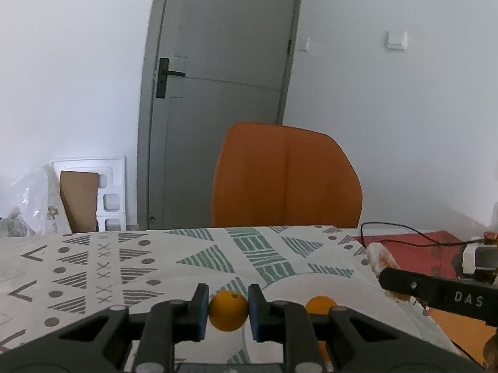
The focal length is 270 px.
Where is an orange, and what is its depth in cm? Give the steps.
Position in the image: (227, 307)
Edges: (228, 290), (228, 331)
Apparent size = 331 - 290 = 41 px
True size ≈ 2.0 cm
Depth = focal length · true size / apparent size = 270 · 2.0 / 41 = 13.2 cm
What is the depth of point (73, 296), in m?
0.275
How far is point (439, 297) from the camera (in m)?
0.130
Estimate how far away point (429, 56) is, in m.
0.625
